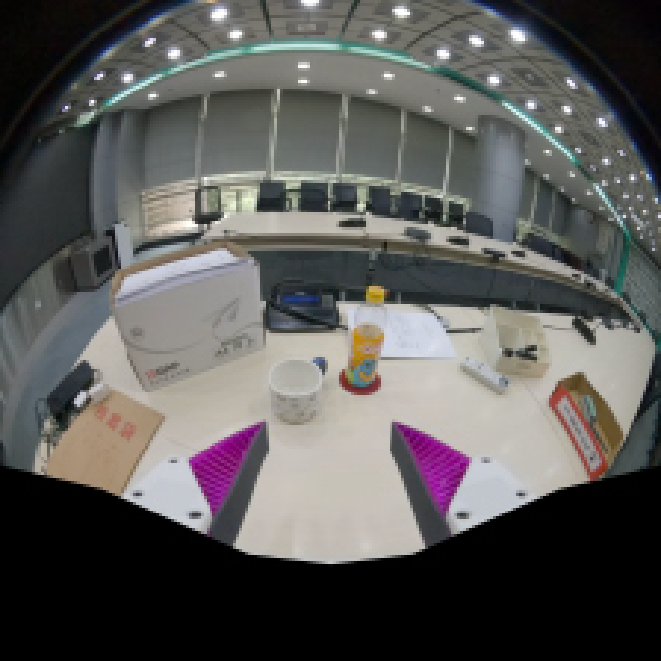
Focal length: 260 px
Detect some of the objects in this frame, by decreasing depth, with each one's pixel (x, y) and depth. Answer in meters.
1. black office chair: [455, 213], 5.437 m
2. black office chair: [432, 205], 5.138 m
3. black office chair: [411, 205], 4.998 m
4. black office chair: [343, 199], 4.598 m
5. black office chair: [379, 196], 4.581 m
6. black office chair: [314, 196], 4.085 m
7. black office chair: [208, 202], 3.984 m
8. black office chair: [272, 196], 3.976 m
9. black office chair: [479, 225], 2.967 m
10. white paper sheet: [408, 334], 0.697 m
11. black desk phone: [290, 308], 0.688 m
12. beige storage box: [514, 329], 0.616 m
13. white power strip: [473, 367], 0.570 m
14. white paper sheet: [190, 270], 0.508 m
15. white cup: [293, 385], 0.492 m
16. orange juice bottle: [370, 323], 0.447 m
17. white cardboard box: [181, 329], 0.443 m

